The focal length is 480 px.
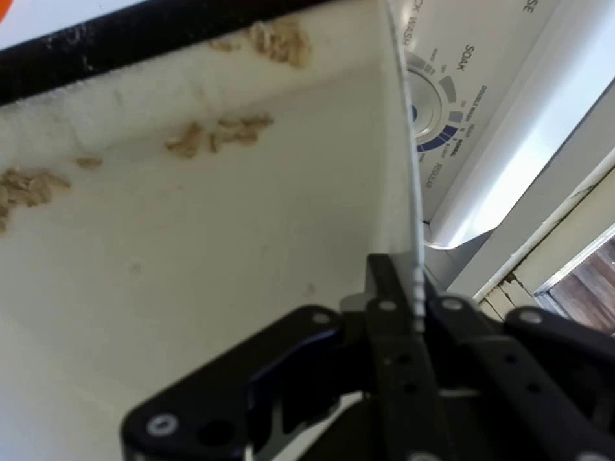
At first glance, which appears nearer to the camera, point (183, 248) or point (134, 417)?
point (134, 417)

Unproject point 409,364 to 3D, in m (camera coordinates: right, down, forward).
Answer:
(0.020, 0.027, 0.095)

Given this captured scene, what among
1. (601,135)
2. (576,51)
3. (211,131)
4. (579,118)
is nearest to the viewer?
(211,131)

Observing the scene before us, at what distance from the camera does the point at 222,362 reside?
0.101m

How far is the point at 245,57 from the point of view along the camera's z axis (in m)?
0.190

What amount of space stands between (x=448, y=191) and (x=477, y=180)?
3.5cm

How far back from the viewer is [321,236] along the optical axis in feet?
0.658

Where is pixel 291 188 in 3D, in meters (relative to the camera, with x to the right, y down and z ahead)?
(-0.007, -0.018, 0.202)

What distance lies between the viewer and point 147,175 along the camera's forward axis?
0.675 ft

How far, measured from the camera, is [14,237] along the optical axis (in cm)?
21.2

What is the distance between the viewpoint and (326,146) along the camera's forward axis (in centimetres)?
19.7

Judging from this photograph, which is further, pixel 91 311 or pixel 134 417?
pixel 91 311

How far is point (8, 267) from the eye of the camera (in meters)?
0.214

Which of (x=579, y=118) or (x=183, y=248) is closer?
(x=183, y=248)

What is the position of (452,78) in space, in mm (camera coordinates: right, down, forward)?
(103, -109, 339)

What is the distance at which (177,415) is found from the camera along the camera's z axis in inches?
3.40

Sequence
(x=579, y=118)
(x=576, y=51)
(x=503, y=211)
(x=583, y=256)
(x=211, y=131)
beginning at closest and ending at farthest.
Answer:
(x=211, y=131)
(x=576, y=51)
(x=579, y=118)
(x=503, y=211)
(x=583, y=256)

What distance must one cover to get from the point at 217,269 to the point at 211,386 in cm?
11.7

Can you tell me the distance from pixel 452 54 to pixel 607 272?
4.022 m

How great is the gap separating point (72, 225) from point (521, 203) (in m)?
0.589

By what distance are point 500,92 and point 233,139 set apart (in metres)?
0.220

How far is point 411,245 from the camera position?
0.156m

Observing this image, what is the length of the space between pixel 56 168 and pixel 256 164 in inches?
3.45
